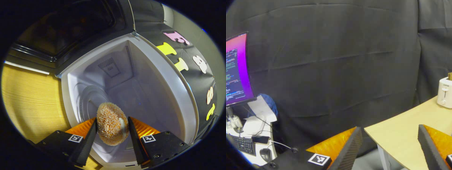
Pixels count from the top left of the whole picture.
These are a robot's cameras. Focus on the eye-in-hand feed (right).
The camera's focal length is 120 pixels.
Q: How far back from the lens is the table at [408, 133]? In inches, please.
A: 16.3
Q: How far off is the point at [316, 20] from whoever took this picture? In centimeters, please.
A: 67.2
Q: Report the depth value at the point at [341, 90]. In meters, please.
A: 0.812
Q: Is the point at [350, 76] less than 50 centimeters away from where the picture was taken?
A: Nope.
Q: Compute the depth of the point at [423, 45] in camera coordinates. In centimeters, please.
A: 84.5
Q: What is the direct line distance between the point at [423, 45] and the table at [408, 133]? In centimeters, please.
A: 92.1
